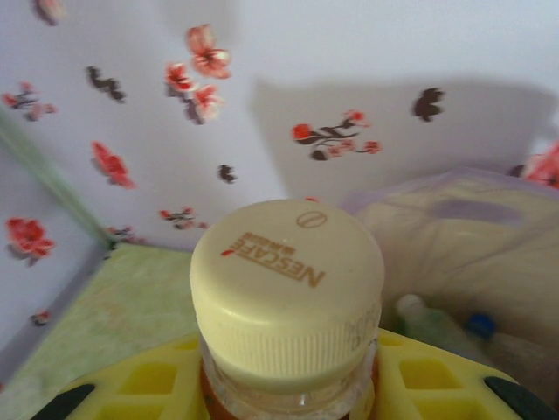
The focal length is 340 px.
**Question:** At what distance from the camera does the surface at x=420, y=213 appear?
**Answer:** 0.35 meters.

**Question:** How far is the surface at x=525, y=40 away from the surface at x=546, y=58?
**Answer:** 0.03 meters.

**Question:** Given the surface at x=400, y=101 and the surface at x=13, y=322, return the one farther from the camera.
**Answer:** The surface at x=13, y=322.

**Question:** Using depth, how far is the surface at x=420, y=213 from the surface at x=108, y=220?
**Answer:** 0.76 meters.

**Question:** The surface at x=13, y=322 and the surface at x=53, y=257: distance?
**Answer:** 0.15 meters.

